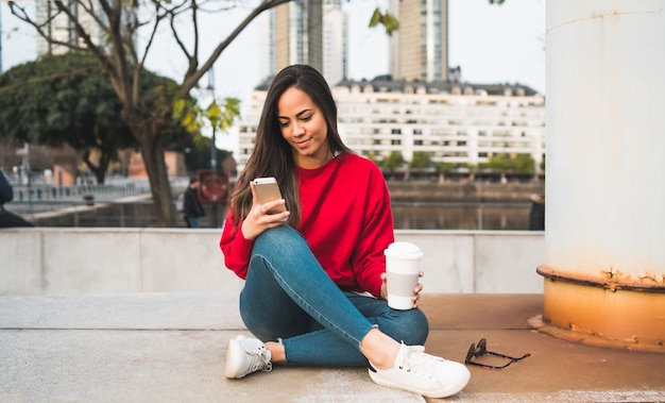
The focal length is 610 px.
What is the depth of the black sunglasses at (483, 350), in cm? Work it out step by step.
Edge pixels: (471, 344), (530, 356)
Physical size ≈ 23.9 cm
Apparent size = √((530 - 471)² + (356 - 344)²) = 60 px
Depth = focal length · physical size / apparent size = 610 · 23.9 / 60 = 243.0 cm
